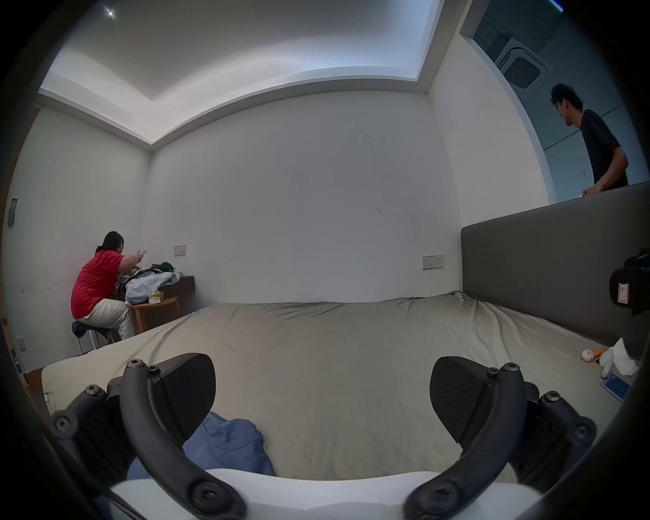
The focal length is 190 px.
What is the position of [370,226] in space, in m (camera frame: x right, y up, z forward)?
(0.318, 0.248, 1.332)

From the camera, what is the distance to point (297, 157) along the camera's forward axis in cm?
137.7

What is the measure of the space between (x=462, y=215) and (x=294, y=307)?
144.6 centimetres

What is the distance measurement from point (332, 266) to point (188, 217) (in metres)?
1.43

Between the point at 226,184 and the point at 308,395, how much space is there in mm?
1657

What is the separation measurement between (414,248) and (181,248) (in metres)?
2.02

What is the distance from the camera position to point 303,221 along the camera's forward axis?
1.38 meters

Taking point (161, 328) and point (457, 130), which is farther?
point (457, 130)

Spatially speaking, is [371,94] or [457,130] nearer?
[457,130]

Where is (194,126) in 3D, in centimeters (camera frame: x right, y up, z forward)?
(-142.6, 146.5, 143.7)

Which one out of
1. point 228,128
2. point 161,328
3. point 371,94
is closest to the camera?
point 161,328

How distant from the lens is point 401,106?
127.3 cm

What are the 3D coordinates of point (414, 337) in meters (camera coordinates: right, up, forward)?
(0.353, -0.304, 0.677)

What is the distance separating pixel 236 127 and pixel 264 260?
134.3cm

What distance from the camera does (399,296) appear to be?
1319 mm

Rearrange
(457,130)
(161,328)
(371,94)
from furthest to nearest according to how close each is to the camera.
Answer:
1. (371,94)
2. (457,130)
3. (161,328)

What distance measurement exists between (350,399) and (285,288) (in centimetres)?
109.4

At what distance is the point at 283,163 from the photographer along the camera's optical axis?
1.39 m

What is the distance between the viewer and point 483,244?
0.94 metres

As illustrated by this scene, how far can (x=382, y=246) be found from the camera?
132.5cm

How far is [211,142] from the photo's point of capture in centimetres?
145.9

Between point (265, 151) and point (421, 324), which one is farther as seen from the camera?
point (265, 151)

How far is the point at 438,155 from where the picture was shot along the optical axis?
125.6 centimetres
